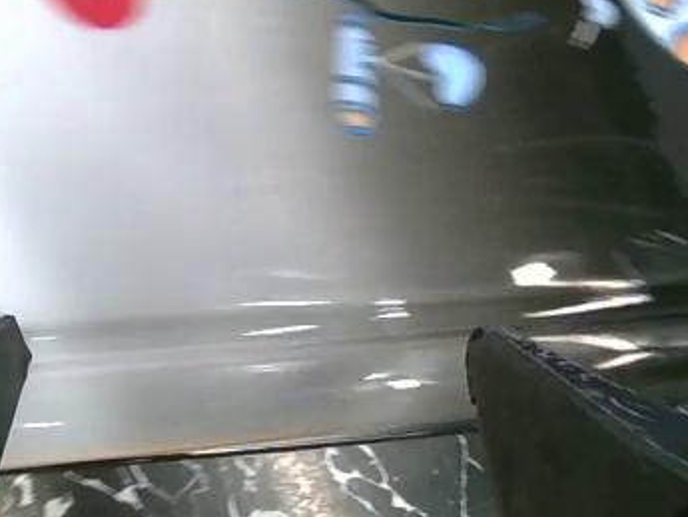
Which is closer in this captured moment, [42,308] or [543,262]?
[42,308]

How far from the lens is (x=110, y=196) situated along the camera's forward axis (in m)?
0.158

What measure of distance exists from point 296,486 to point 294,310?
9.78 inches

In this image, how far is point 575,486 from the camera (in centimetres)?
10.5

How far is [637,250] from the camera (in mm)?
200

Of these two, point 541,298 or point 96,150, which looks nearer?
point 96,150

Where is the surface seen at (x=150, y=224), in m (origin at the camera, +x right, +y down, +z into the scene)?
(-0.041, -0.007, 0.161)

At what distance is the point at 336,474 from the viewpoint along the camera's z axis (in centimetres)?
40.3

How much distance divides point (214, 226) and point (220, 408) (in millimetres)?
39

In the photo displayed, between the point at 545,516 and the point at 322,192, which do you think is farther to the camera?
the point at 322,192

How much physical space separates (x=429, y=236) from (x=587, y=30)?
0.074 m

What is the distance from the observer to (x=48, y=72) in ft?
0.515

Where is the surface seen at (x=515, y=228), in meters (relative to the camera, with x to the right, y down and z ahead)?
(0.040, -0.007, 0.190)

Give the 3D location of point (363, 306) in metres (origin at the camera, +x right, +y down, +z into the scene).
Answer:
(0.004, 0.011, 0.175)

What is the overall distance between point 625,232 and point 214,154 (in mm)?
103

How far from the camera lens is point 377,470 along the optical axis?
41.1 centimetres

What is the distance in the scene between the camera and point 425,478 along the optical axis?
420 mm

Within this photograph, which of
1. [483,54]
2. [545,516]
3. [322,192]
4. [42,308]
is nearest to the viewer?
[545,516]

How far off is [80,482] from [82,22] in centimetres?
26.1

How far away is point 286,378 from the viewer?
0.554 ft

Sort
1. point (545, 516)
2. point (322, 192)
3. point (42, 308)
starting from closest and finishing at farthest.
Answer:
point (545, 516), point (42, 308), point (322, 192)

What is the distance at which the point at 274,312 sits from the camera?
0.550 ft

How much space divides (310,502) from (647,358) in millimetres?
239
